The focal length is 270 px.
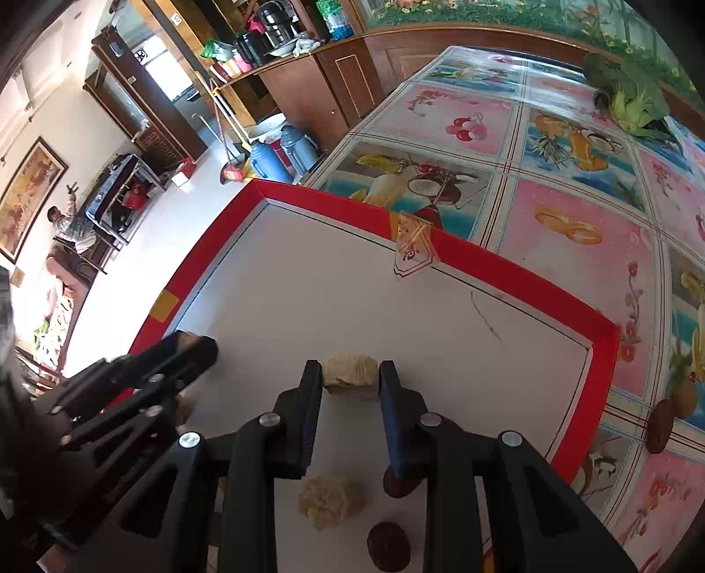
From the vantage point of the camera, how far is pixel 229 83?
1.156 metres

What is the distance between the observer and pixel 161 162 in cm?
288.1

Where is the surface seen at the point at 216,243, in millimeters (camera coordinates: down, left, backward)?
(-43, 104, -192)

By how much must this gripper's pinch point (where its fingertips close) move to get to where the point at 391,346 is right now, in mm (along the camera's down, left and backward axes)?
(-12, -20, -5)

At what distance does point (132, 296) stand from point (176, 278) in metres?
2.356

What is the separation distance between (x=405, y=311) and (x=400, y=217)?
4.8 centimetres

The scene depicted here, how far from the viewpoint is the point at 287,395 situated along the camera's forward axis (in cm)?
9.2

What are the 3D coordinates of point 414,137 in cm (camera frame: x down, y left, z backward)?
(-14.5, -5.9, -21.1)

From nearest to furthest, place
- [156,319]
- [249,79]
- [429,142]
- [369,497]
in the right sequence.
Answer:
[369,497] < [156,319] < [429,142] < [249,79]

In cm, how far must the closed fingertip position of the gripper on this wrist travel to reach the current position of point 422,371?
3.4

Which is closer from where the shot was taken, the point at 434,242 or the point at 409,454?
the point at 409,454

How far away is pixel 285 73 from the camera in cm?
98.7

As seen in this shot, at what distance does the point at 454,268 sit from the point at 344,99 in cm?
135.5

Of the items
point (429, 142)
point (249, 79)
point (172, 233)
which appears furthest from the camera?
point (172, 233)

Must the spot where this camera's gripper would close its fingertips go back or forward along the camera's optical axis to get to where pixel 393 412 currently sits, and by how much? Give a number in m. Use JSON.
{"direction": "back", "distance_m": 0.046}

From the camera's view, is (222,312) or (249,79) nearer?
(222,312)

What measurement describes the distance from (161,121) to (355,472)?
143.56 inches

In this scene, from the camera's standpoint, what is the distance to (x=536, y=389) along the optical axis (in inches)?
4.01

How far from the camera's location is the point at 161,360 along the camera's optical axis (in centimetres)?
13.8

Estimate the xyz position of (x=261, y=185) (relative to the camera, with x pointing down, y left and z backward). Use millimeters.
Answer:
(-87, 69, -191)

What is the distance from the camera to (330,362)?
11.7 cm

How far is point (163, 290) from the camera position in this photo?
6.72 inches

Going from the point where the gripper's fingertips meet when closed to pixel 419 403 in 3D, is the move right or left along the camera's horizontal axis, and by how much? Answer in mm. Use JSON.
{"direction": "right", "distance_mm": 23}

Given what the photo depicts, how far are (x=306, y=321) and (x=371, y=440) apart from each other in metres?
0.075

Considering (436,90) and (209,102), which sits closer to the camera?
(436,90)

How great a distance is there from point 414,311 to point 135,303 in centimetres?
237.0

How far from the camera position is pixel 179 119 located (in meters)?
2.258
